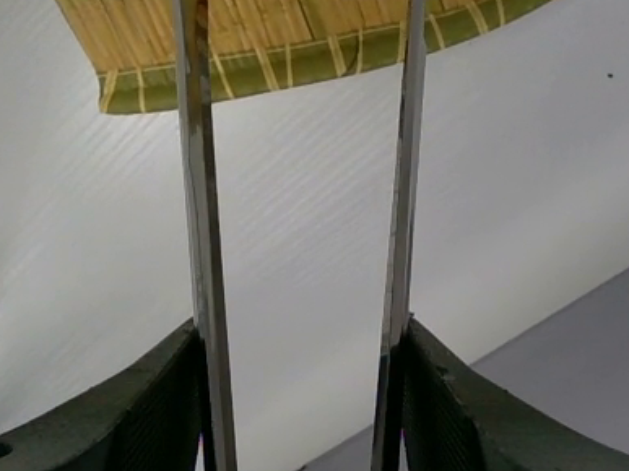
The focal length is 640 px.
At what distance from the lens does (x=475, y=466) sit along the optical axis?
0.075m

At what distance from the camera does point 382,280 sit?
0.346m

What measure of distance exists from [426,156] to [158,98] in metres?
0.129

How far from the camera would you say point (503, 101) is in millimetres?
289

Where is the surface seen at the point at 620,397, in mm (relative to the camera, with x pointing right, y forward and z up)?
(184, 379, -97)

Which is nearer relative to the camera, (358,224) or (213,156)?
(213,156)

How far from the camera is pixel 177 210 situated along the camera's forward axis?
12.05 inches

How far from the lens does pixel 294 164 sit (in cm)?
29.8

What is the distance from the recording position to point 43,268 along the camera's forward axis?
1.045 feet

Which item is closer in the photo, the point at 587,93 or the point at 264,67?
the point at 264,67

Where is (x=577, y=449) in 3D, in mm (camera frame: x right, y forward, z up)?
(32, 77, -26)

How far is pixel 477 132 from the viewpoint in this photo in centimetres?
29.7

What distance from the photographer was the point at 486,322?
1.230ft

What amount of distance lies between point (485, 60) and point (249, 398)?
0.792ft

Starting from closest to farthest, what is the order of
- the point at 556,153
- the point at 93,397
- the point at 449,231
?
the point at 93,397
the point at 556,153
the point at 449,231

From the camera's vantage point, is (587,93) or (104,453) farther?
(587,93)

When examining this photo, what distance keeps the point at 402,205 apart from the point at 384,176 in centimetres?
1.8

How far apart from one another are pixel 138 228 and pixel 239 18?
0.401ft

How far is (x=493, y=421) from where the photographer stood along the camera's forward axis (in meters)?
0.086

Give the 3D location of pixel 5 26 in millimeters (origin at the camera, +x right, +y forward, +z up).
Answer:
(-121, 248, 82)

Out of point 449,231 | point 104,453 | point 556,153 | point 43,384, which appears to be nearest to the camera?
point 104,453

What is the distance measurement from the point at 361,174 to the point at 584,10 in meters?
0.119

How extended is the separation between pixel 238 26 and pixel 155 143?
7.5cm
